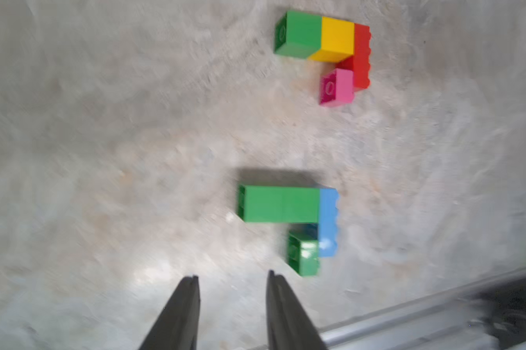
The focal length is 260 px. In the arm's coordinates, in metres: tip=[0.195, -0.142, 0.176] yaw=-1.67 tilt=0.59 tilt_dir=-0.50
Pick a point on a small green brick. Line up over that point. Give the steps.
Small green brick: at (303, 260)
Where the gripper would land: (190, 205)
Error right in the image ≈ 0.109 m
Error up in the image ≈ -0.051 m
Image right, in the arm's axes = (cos(yaw), sin(yaw)) = (cos(-1.67), sin(-1.67)) = (-0.099, -0.995)
Image up, in the arm's axes = (-sin(yaw), cos(yaw)) = (0.995, -0.099)
Move = error right · image right + error up · image up = 0.109 · (-0.099, -0.995) + (-0.051) · (0.995, -0.099) = (-0.062, -0.103) m
New position = tip + move = (0.195, -0.142) + (-0.062, -0.103) = (0.133, -0.245) m
Length of the move = √((-0.062)² + (-0.103)²) = 0.120 m
Lined up already (within 0.02 m)? 0.120 ≥ 0.02, so no
